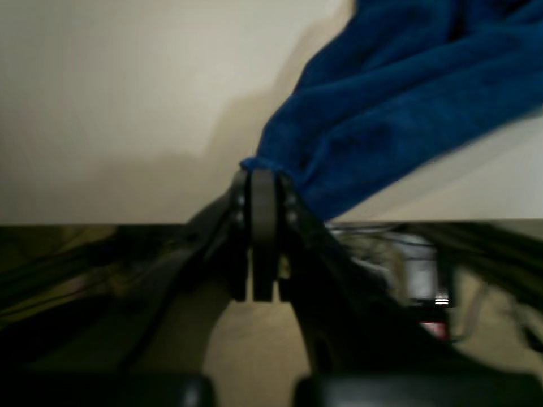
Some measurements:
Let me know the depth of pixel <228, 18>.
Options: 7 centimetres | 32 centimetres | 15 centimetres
15 centimetres
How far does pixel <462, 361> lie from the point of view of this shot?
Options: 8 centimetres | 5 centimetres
5 centimetres
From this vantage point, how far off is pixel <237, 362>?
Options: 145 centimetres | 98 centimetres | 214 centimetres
98 centimetres
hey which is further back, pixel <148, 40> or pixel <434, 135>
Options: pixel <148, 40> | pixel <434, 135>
pixel <148, 40>
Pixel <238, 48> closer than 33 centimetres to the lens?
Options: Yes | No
Yes
